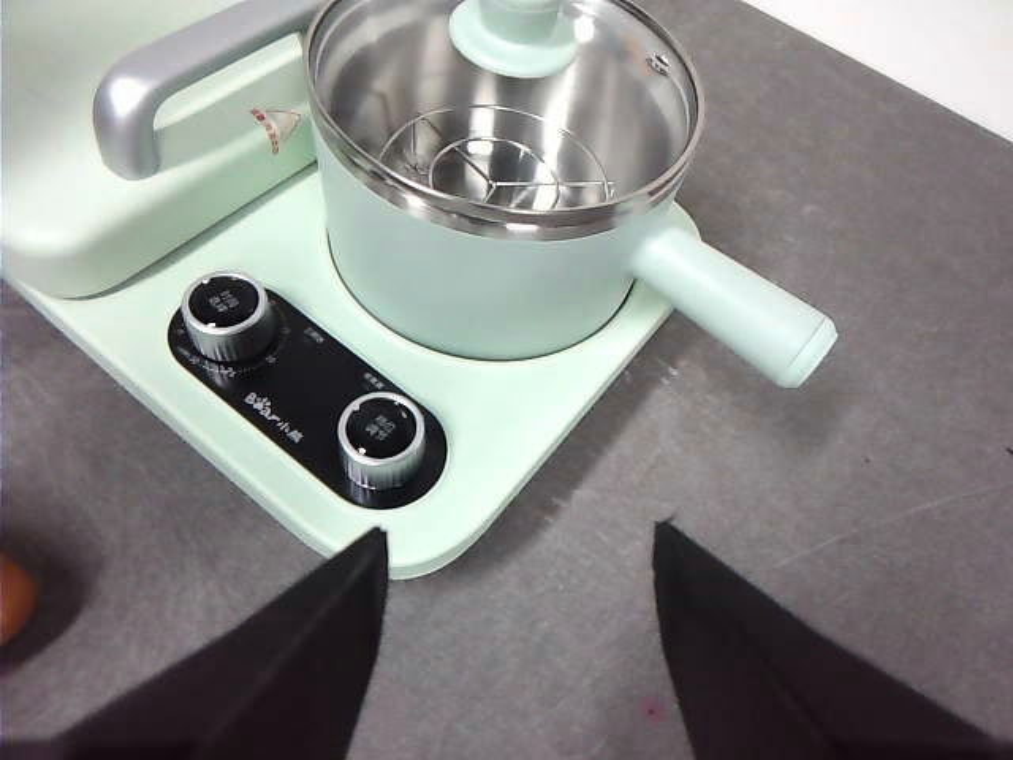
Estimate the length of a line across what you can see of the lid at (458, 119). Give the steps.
Real size ≈ 14.8 cm
Edges: (317, 119), (700, 119)
Size in pixels = 700 − 317 = 383 px
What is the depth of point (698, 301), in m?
0.28
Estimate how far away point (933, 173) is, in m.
0.53
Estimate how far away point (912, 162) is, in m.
0.54
